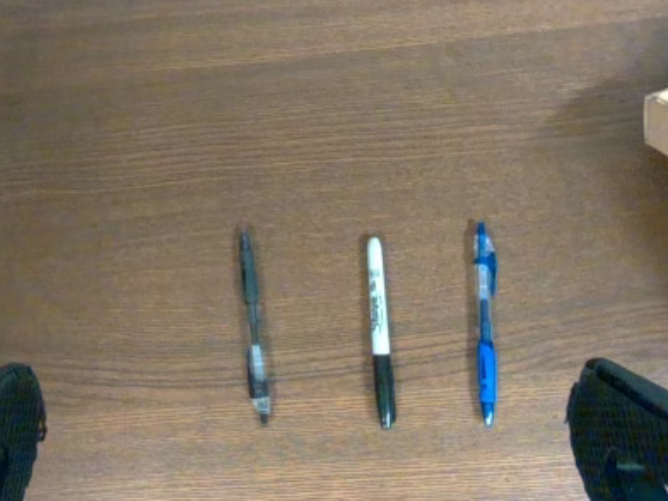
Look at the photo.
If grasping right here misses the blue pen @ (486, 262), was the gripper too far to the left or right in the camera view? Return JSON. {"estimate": "left"}
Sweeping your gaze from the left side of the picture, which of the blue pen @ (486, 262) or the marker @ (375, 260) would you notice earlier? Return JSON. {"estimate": "the marker"}
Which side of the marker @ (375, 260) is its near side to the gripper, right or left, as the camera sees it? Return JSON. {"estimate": "left"}
